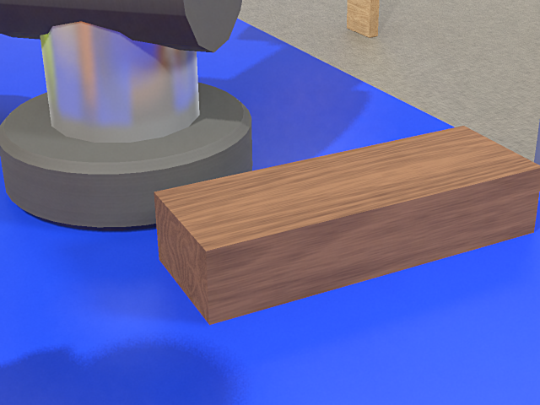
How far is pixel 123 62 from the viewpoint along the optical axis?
40.2 centimetres

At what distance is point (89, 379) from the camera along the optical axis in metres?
0.315

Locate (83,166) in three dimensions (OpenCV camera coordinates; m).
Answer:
(-0.084, -0.016, 0.399)

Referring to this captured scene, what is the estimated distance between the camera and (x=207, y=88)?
0.488 meters

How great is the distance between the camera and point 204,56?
2.161ft

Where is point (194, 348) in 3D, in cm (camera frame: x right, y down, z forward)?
(-2.8, 5.5, 33.0)

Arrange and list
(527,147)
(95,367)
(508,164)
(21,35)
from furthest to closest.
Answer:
(527,147) → (21,35) → (508,164) → (95,367)

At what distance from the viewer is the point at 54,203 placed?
410 mm

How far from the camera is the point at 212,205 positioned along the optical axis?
36.3 cm

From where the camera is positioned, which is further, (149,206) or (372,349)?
(149,206)

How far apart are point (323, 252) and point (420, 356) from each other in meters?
0.059

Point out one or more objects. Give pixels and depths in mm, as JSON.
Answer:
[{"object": "block", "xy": [341, 218], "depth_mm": 353}]

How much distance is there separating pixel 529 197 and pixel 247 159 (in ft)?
0.455

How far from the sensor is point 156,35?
15.39 inches

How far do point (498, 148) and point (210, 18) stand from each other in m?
0.147

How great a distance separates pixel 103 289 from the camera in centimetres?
36.8

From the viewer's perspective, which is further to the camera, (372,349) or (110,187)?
(110,187)

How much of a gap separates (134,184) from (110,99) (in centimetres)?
4.3
